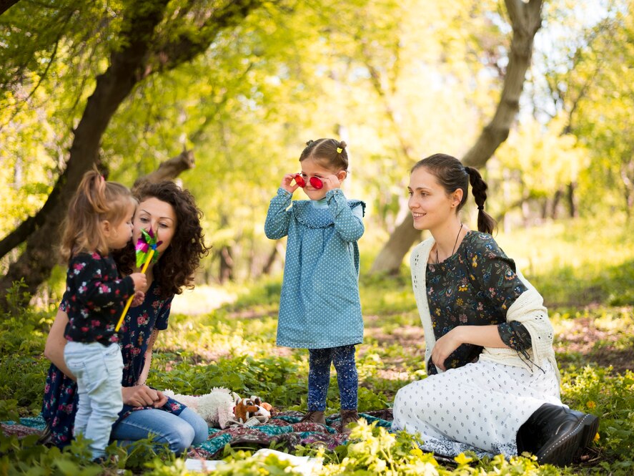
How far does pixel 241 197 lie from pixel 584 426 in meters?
17.9

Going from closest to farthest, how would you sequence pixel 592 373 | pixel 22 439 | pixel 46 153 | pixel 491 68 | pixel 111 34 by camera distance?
pixel 22 439
pixel 592 373
pixel 111 34
pixel 46 153
pixel 491 68

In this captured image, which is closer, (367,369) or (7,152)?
(367,369)

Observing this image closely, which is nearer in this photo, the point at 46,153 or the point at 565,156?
the point at 46,153

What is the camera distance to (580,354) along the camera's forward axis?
547 centimetres

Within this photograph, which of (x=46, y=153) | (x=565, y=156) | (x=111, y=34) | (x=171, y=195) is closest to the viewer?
(x=171, y=195)

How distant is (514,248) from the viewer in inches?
590

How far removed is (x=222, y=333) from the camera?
251 inches

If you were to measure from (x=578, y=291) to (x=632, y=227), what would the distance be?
6.51m

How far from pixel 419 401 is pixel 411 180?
1251mm

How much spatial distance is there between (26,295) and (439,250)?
352 centimetres

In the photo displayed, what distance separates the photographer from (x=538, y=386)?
3369mm

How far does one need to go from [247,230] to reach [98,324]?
66.2 feet

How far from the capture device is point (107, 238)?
2866 mm

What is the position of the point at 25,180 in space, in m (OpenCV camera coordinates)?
(-3.12, -0.61, 6.78)

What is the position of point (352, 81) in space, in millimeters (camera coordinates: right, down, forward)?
(861, -3823, 15410)

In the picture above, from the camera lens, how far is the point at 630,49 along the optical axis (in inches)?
578

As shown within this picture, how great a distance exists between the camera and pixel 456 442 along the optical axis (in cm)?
333

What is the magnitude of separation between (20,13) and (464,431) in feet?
15.5

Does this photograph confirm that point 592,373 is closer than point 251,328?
Yes

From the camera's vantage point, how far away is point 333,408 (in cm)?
421

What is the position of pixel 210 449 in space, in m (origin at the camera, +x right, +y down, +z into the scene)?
(-0.54, 1.06, 3.17)

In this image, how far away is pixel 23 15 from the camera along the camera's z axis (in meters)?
5.19
